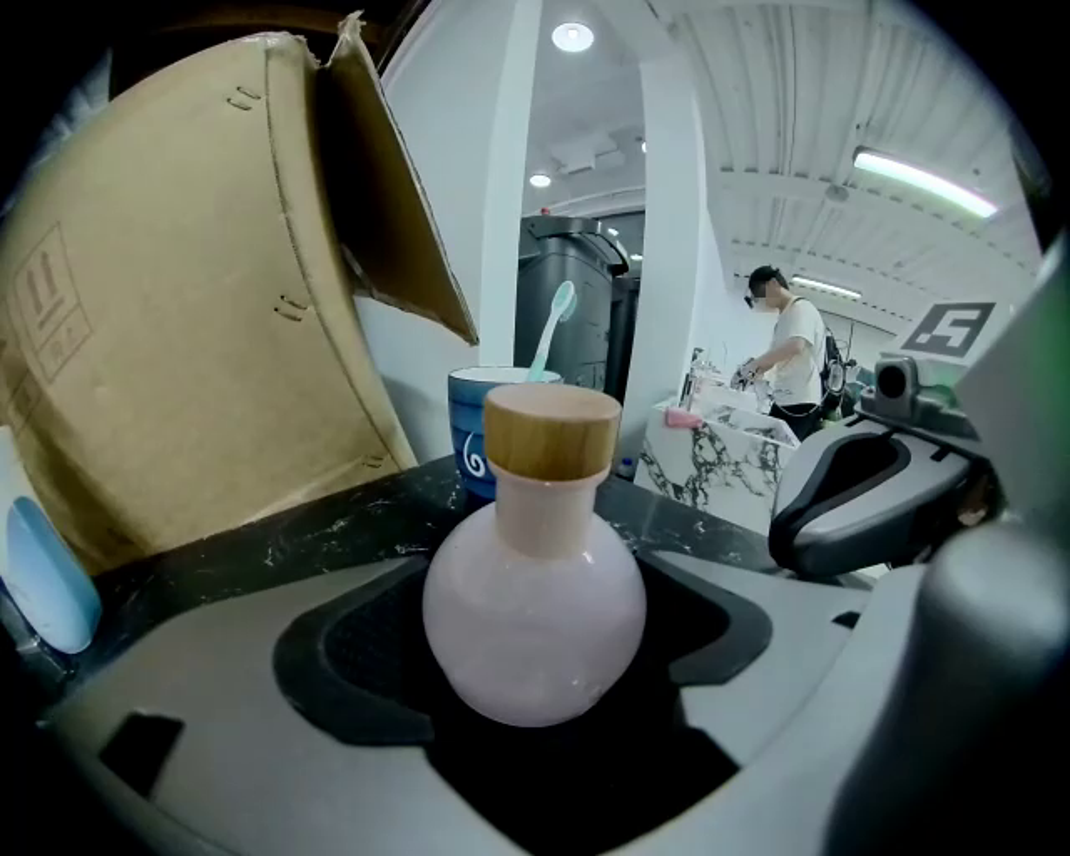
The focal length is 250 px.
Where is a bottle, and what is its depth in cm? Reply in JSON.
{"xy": [532, 589], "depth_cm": 6.4}
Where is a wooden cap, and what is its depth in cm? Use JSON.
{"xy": [552, 432], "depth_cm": 5.8}
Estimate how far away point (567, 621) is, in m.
0.06
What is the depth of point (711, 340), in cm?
438.4
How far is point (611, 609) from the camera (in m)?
0.07
